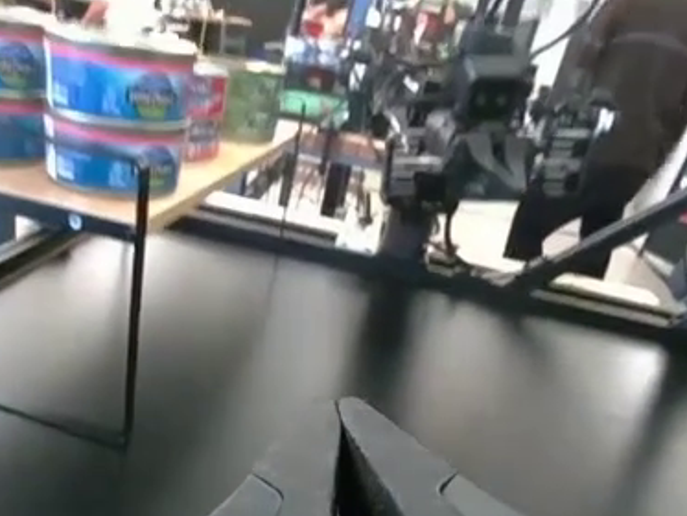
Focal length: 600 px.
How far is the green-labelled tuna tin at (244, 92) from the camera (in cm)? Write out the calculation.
Actual span: about 6.9 cm
Opposite edges: (241, 140), (247, 61)
Span in pixels = sqrt((247 - 241)^2 + (140 - 61)^2) = 79 px
Distance from the camera = focal length * actual span / span in pixels = 600 * 6.9 / 79 = 52.4 cm
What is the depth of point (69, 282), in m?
0.571
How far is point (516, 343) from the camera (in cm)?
61.0
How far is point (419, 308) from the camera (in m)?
0.649
